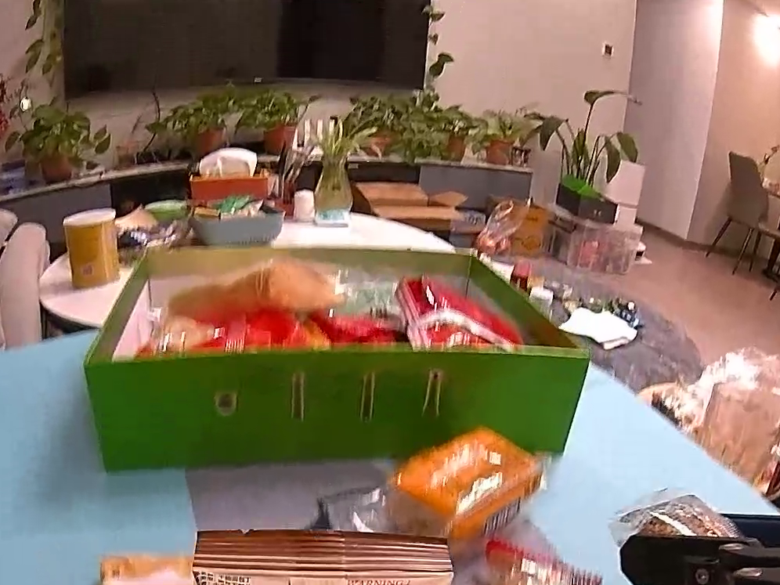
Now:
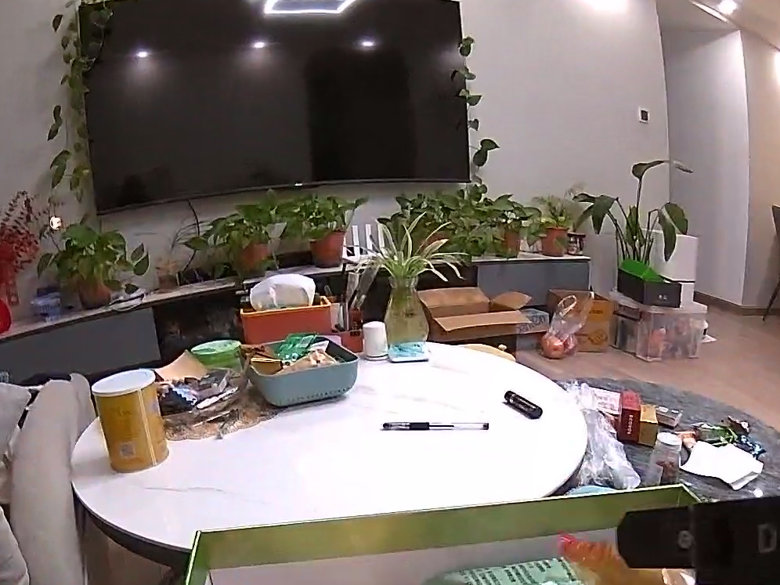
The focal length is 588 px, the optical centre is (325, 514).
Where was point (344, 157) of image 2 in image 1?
[304, 57]
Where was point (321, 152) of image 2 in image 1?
[288, 55]
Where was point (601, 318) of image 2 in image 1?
[536, 225]
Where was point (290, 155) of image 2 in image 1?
[256, 55]
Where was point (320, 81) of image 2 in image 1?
out of view
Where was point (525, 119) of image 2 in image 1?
[488, 37]
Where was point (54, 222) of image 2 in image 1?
[24, 104]
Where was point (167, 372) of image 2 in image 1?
[123, 222]
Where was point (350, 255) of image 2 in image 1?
[300, 147]
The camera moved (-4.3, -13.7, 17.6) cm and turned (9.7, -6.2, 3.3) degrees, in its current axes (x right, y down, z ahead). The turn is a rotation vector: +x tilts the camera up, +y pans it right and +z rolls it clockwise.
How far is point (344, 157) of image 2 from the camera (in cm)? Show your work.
Same point in image 1: (304, 57)
Lens distortion: too large to triangulate
Estimated depth ~ 209.1 cm
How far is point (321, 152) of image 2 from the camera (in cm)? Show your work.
Same point in image 1: (288, 55)
Lens distortion: too large to triangulate
Estimated depth ~ 205.7 cm
